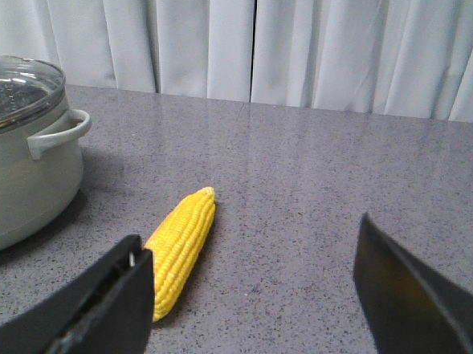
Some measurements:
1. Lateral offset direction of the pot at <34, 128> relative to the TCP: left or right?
left
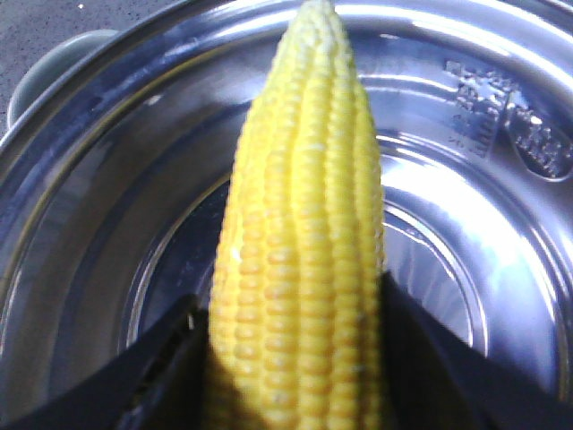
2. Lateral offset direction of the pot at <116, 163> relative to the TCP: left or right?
left
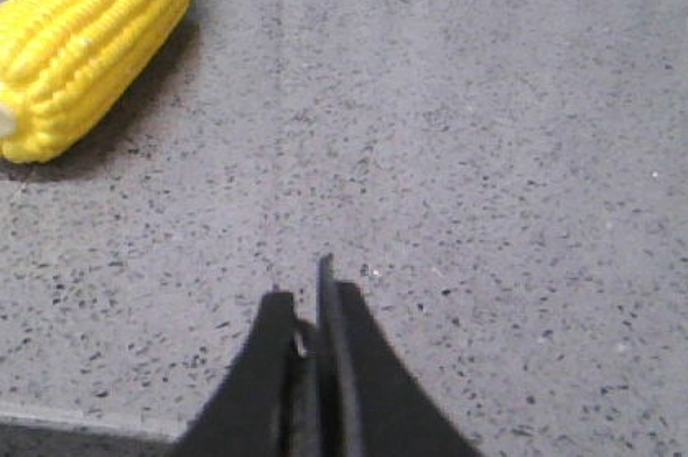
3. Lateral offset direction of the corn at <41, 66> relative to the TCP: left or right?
left
